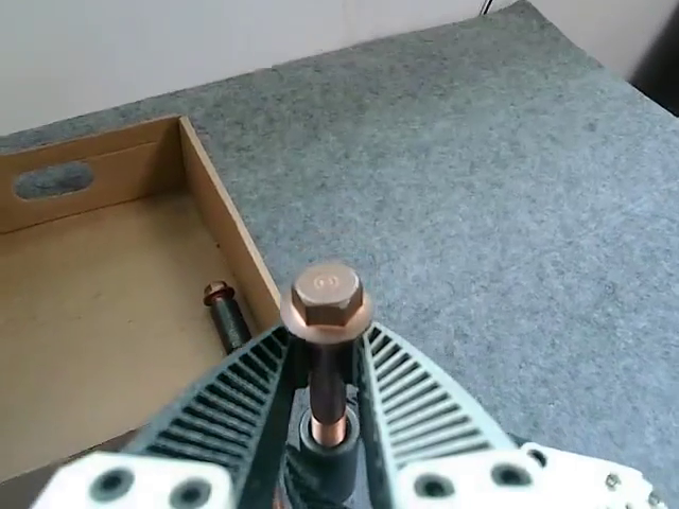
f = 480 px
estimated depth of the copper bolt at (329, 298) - 10.4 cm.
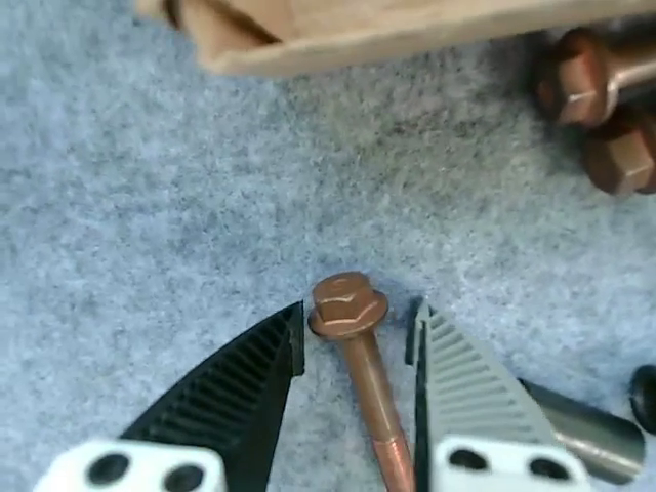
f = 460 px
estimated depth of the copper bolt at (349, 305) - 10.6 cm.
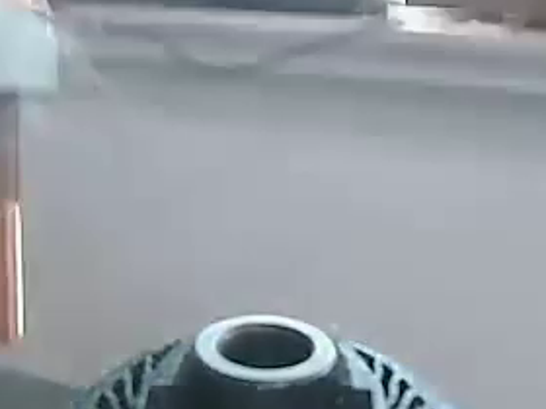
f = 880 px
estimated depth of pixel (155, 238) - 55.2 cm.
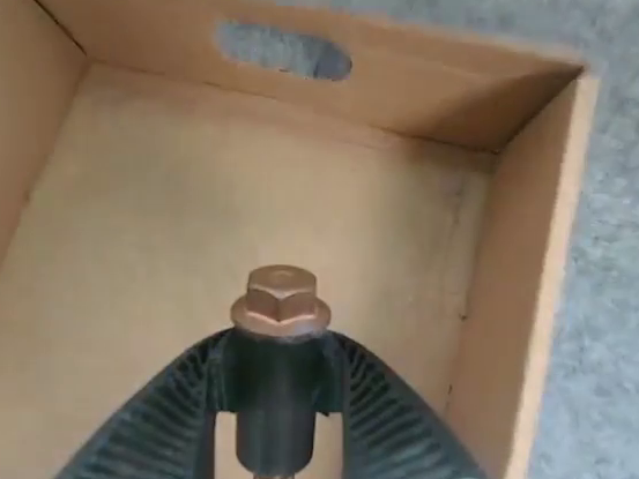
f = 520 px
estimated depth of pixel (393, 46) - 15.4 cm.
